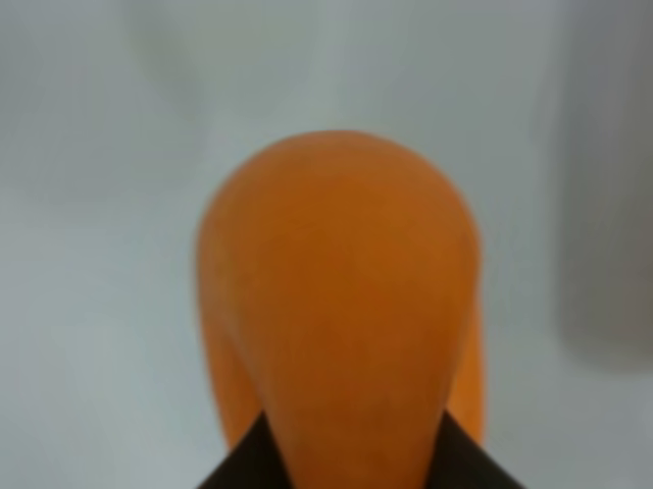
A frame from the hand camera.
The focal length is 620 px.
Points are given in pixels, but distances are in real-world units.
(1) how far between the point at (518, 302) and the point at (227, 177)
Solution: 12.3 centimetres
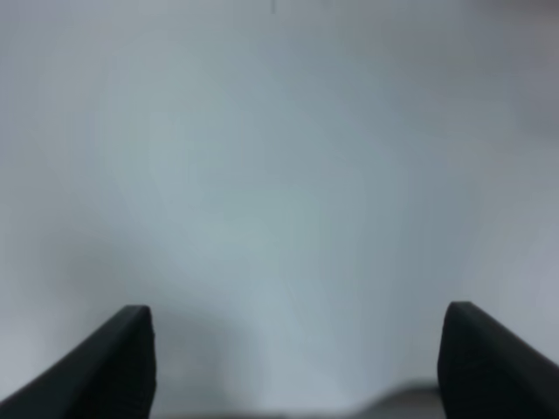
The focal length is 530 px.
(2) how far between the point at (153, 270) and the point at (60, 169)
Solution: 8.9 centimetres
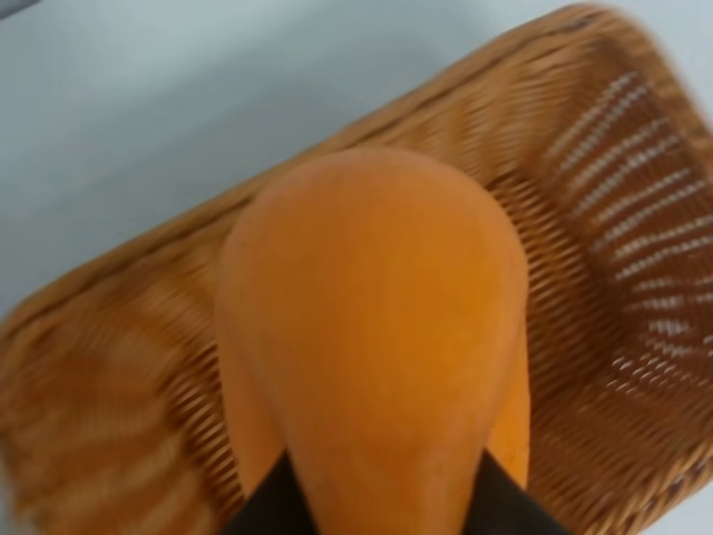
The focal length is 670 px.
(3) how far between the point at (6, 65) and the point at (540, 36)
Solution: 26.6 centimetres
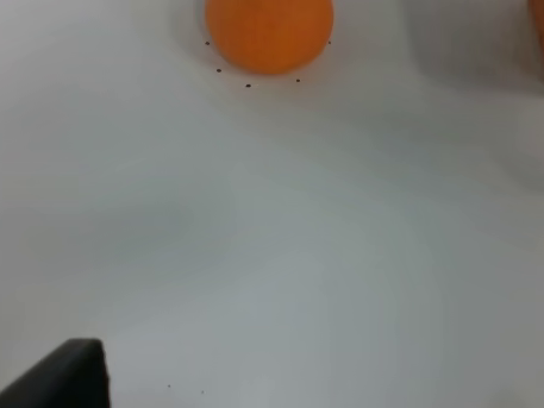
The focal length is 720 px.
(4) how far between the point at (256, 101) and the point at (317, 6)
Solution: 7.2 centimetres
